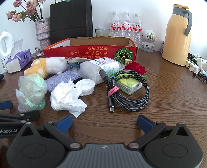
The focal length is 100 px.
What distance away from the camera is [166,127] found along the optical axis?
0.247 feet

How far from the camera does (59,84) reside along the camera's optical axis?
0.177 meters

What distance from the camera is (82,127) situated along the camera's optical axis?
0.141m

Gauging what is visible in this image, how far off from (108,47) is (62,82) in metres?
0.172

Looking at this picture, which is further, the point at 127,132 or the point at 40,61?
the point at 40,61

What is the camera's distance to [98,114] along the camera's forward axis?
162 mm

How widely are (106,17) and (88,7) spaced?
0.414 feet

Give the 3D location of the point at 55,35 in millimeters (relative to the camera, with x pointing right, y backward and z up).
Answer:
(-291, -519, 303)

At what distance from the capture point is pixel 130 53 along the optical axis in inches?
11.13

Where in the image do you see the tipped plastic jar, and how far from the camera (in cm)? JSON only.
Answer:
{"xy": [89, 69], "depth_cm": 22.5}

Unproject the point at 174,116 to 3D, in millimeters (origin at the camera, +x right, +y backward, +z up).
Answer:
(135, -148, -59)

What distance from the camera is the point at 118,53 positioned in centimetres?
28.8

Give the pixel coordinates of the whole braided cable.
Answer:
(130,89)

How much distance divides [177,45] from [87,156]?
19.85 inches

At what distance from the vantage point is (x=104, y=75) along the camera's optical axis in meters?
0.190

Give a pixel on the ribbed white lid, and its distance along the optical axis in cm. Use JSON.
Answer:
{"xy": [86, 86], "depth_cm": 20.2}

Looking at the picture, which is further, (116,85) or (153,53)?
(153,53)

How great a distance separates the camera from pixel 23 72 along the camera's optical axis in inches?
12.86

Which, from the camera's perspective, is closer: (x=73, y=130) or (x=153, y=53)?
(x=73, y=130)
